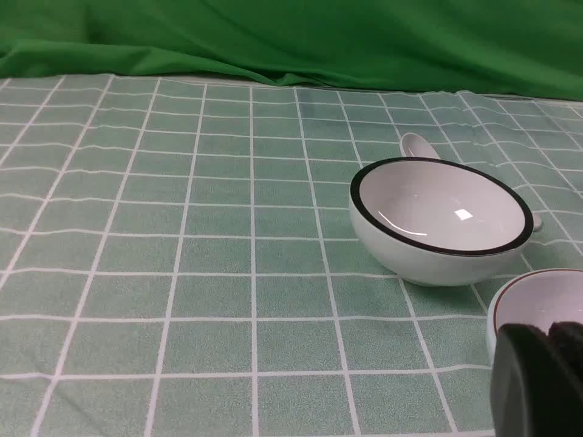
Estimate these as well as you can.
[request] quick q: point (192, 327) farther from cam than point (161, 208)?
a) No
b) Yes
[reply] a
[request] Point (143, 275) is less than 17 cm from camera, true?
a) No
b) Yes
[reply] a
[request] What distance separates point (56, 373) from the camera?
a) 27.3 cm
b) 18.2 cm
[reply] a
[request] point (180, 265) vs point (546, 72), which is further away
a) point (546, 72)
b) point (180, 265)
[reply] a
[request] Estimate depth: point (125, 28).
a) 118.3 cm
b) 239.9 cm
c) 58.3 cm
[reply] c
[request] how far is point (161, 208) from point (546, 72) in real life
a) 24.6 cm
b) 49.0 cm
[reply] b
